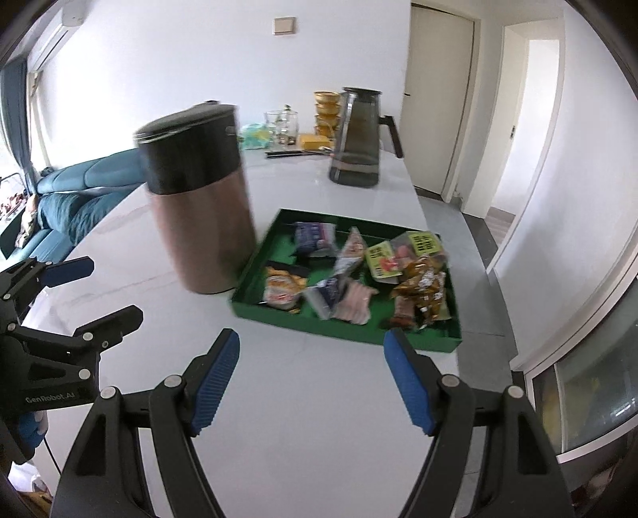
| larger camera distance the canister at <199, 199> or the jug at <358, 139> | The jug. |
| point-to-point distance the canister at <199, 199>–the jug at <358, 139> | 424 mm. |
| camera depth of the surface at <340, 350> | 287 mm. |
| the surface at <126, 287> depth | 337 mm. |
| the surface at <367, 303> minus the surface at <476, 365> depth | -691 mm. |
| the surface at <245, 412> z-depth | 227 mm. |
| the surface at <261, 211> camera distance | 495 mm. |
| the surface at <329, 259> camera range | 393 mm. |
